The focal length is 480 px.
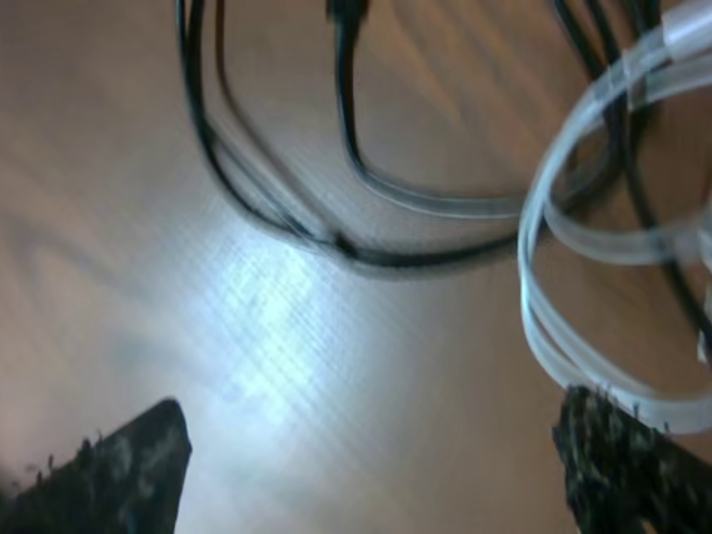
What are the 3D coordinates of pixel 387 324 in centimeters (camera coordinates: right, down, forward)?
(1.6, 2.8, 23.8)

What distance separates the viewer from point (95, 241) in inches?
11.05

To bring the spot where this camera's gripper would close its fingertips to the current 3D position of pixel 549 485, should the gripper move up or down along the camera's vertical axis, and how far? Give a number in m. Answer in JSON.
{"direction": "down", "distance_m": 0.071}

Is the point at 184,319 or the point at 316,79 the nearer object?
the point at 316,79

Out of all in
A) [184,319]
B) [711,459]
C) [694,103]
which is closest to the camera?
[694,103]

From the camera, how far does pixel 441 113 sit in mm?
212

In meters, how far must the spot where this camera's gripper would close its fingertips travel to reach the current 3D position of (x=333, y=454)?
0.181

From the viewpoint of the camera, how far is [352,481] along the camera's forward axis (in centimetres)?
26.2

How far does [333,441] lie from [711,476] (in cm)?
21.8

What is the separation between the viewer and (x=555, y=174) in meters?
0.203

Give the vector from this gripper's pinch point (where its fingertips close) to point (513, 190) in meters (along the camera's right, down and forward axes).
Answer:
(0.068, -0.068, 0.114)

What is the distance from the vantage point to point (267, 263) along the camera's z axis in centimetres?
25.1

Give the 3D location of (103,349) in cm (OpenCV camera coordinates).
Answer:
(-15.5, 5.0, 29.6)

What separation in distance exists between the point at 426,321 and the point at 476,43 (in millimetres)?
125

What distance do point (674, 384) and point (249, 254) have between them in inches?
8.15

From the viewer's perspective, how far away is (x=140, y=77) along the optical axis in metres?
0.251

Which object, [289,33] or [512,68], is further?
[289,33]

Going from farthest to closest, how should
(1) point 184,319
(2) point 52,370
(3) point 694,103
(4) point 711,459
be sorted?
(2) point 52,370
(1) point 184,319
(4) point 711,459
(3) point 694,103

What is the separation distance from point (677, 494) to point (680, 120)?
0.572 feet

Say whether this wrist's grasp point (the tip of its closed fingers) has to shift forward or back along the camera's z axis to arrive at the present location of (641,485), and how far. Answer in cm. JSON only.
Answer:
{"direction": "back", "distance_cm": 2.6}

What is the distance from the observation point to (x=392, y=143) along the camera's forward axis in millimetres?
220

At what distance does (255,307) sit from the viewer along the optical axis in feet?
0.846

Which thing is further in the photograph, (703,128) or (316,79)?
(316,79)

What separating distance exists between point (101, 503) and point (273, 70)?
20.7cm

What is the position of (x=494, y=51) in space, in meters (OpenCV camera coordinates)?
(0.058, -0.091, 0.200)

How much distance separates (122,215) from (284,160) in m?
0.105

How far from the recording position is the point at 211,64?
23.8cm
